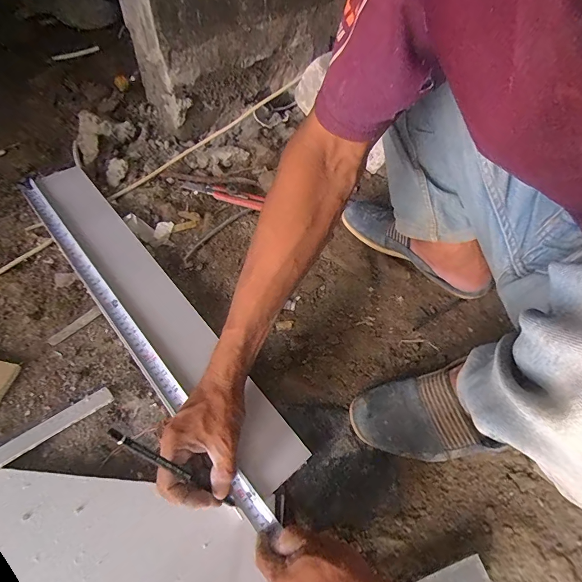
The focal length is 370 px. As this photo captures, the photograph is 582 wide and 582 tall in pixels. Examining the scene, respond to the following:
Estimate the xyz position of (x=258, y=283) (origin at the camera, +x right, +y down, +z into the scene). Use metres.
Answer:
(-0.032, -0.007, 0.357)

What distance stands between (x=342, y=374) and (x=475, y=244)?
259 mm

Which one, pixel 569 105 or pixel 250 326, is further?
pixel 250 326

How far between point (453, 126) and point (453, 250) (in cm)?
18.2

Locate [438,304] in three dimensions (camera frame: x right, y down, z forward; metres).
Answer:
(0.237, 0.021, 0.593)

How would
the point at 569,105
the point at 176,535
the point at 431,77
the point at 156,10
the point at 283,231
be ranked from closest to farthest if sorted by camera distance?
the point at 569,105, the point at 431,77, the point at 283,231, the point at 176,535, the point at 156,10

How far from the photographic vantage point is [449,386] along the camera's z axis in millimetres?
449

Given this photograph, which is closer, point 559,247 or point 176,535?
point 559,247

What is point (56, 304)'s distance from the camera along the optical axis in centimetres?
54.5

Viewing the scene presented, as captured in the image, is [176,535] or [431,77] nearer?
[431,77]

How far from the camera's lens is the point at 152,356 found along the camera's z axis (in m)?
0.477

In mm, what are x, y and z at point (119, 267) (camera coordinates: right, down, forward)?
(-262, -36, 563)

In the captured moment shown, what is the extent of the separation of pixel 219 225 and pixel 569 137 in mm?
540

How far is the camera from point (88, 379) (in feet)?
1.595

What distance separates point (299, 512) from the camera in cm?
42.2

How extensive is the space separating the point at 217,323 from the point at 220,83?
47.8 cm

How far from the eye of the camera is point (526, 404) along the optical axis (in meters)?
0.176

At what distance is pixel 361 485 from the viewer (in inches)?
17.24

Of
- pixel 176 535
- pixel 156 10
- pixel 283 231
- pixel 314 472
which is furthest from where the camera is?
pixel 156 10

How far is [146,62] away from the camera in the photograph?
0.665 meters

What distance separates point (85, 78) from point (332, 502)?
101.2 cm

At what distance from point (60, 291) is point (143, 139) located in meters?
0.378

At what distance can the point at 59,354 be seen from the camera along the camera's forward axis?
0.502m
